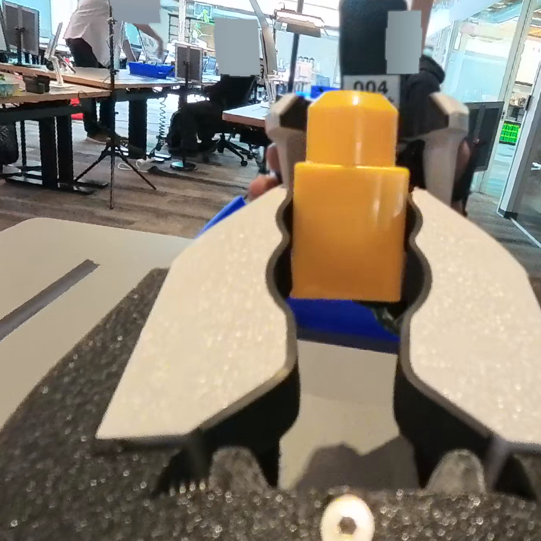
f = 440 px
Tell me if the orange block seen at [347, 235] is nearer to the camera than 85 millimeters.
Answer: no
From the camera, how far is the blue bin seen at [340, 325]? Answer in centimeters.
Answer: approximately 55.8 centimeters
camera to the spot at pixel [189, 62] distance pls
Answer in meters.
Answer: approximately 3.892 meters
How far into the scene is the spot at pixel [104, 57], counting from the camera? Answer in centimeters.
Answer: approximately 369.3 centimeters
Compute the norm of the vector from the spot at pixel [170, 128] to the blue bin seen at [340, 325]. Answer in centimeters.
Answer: approximately 440.4 centimeters
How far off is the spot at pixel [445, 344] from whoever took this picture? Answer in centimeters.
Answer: approximately 7.4 centimeters
